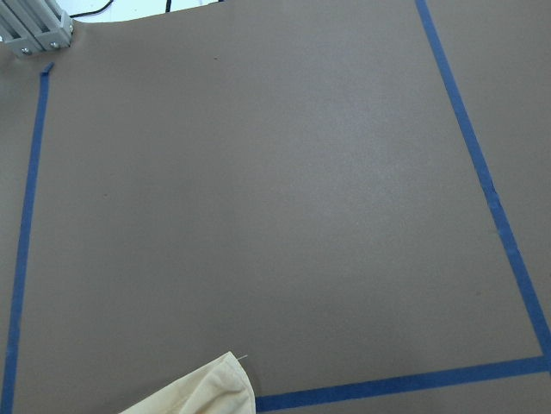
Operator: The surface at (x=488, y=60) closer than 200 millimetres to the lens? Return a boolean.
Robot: false
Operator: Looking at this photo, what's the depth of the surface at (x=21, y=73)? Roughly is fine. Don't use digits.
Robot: four hundred thirty-four millimetres
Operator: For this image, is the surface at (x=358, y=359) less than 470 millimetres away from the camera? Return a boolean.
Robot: true
